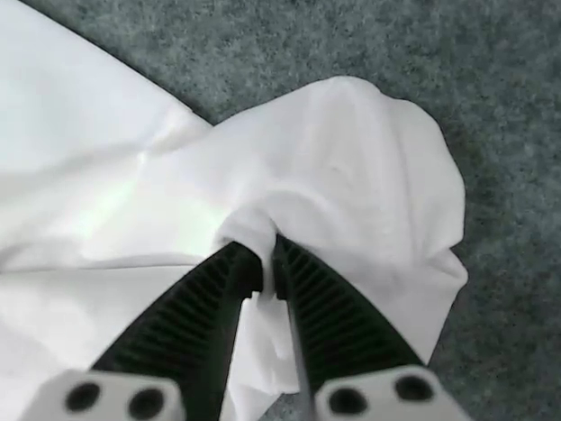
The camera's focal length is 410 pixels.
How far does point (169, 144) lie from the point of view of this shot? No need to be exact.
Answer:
15 cm
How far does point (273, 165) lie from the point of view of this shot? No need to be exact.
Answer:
14 cm
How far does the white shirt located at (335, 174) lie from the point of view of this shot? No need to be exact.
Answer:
14 cm
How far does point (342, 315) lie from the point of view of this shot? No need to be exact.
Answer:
10 cm
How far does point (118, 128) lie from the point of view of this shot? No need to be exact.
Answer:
15 cm
